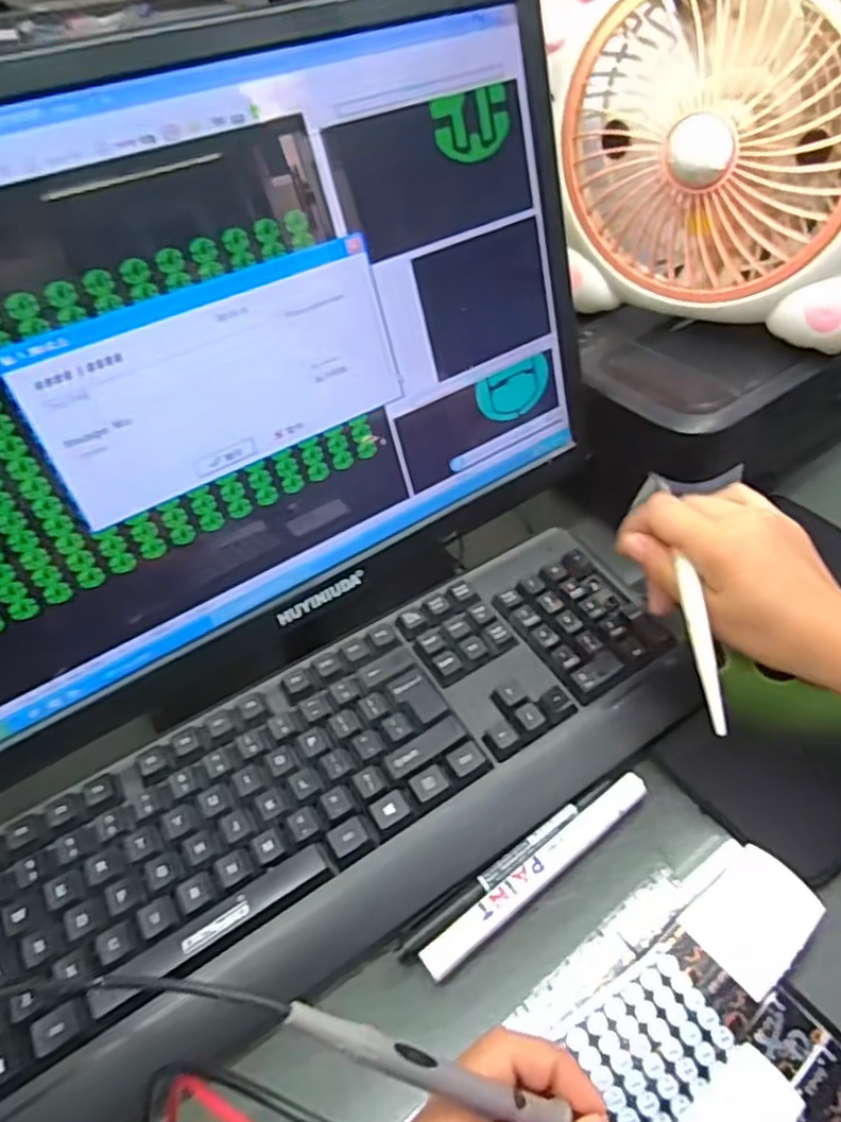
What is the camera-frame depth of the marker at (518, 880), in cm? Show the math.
Edges: (425, 971), (641, 780)
True span across the line of sight: about 14.9 cm
Span in the image = sqrt((641 - 425)^2 + (971 - 780)^2) = 288 px
Focal length: about 730 px
Depth = focal length * true span / span in the image = 730 * 14.9 / 288 = 37.8 cm
